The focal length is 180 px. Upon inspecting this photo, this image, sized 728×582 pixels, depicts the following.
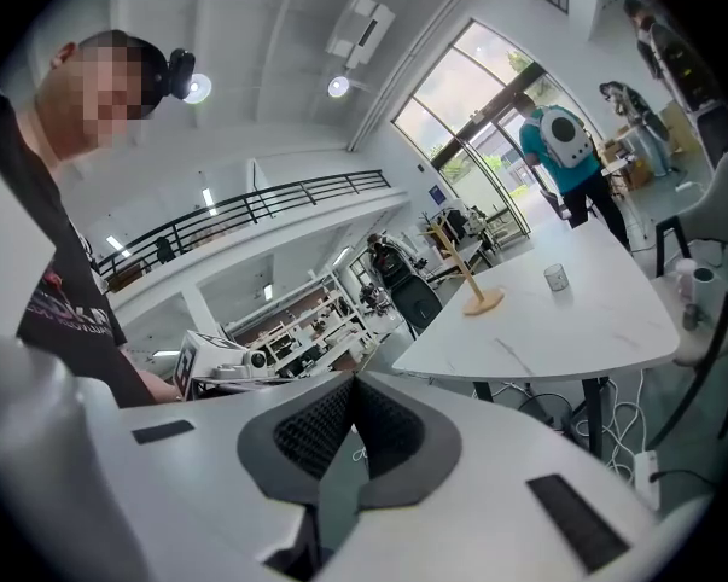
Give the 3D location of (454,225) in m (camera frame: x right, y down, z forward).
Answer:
(2.182, -1.564, 3.975)

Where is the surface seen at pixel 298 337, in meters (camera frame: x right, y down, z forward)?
(-1.101, 0.795, 2.938)

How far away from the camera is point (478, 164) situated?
123.20 inches

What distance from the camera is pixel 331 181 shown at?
3970 mm

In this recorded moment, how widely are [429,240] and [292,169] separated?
3752 millimetres

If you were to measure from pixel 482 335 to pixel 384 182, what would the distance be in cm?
546.3

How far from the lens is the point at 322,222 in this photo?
3327mm

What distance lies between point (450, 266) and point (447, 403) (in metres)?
1.88

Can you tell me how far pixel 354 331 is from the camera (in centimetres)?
337.2

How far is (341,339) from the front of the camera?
3.36 meters

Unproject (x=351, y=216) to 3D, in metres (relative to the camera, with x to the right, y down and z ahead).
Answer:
(-0.253, -1.585, 3.697)

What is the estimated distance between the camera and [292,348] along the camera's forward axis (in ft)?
9.53

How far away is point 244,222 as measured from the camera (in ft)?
8.79

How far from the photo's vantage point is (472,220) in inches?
142.92

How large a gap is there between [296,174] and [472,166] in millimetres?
4068

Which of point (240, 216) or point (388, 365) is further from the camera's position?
point (240, 216)

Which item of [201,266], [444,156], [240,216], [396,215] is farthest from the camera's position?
[396,215]

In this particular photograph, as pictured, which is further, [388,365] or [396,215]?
[396,215]

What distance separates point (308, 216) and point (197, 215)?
211.2 centimetres

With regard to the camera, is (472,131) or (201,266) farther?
(472,131)

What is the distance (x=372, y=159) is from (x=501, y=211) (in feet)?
12.62

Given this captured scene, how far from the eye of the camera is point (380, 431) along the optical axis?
0.270 feet

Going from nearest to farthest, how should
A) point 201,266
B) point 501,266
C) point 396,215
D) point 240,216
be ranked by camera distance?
point 501,266 < point 201,266 < point 240,216 < point 396,215
